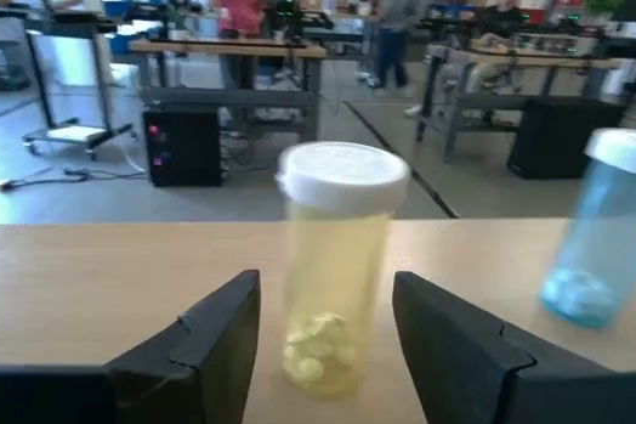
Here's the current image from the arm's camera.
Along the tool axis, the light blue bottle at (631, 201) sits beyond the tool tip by 0.011 m.
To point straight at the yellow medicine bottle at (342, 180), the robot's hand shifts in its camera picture up.
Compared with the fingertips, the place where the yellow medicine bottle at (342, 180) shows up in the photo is higher.
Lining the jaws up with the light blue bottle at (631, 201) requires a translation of 0.086 m to the right and 0.023 m up.
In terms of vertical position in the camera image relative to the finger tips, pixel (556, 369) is further down.
